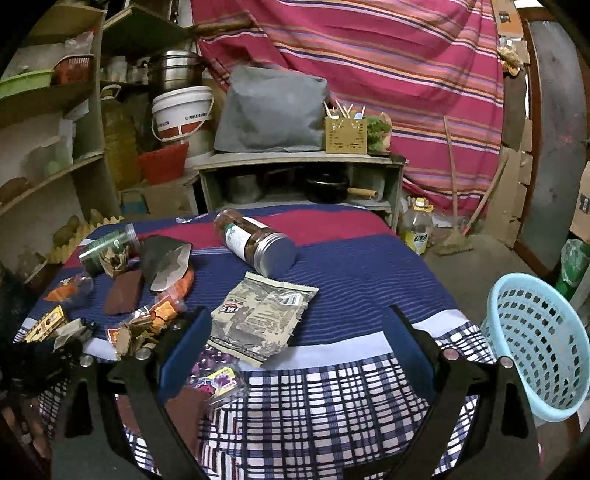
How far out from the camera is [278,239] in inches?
10.68

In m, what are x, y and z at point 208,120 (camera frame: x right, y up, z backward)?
(-0.403, 0.560, -0.880)

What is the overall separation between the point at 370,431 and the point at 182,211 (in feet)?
2.453

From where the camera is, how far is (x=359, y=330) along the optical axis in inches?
8.24

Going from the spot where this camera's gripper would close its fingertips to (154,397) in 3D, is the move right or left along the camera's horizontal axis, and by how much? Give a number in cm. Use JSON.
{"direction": "left", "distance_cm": 4.3}

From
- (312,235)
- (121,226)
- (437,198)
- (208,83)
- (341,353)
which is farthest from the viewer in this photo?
(437,198)

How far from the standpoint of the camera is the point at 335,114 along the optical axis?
739mm

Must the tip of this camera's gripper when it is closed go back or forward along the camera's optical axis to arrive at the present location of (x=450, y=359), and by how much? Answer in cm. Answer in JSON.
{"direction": "back", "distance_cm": 7.0}

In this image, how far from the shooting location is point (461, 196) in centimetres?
115.8

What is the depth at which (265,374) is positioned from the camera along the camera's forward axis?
0.575ft

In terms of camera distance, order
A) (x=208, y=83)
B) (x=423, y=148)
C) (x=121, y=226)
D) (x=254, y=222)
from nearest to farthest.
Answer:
(x=254, y=222) < (x=121, y=226) < (x=208, y=83) < (x=423, y=148)

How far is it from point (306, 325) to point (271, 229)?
13.2 cm

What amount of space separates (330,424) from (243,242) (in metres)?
0.231

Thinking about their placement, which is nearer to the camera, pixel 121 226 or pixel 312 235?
pixel 312 235

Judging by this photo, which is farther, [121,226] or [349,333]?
[121,226]

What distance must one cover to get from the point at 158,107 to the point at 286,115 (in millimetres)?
592

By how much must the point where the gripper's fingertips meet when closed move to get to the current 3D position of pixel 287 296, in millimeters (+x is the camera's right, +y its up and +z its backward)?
(-11, -21, -110)

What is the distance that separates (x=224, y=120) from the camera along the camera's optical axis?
0.841 meters

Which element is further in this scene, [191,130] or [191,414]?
[191,130]

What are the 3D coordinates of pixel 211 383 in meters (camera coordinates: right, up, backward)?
(-0.073, -0.120, -0.158)

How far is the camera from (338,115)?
2.409 ft

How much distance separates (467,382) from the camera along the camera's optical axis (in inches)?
1.81

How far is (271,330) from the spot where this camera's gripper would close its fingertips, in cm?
7.9

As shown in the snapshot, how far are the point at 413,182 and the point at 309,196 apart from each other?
69.9 cm

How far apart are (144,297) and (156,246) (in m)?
0.074

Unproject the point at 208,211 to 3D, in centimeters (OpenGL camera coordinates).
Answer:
(-34.0, 12.1, -83.0)

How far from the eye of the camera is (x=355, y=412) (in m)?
0.136
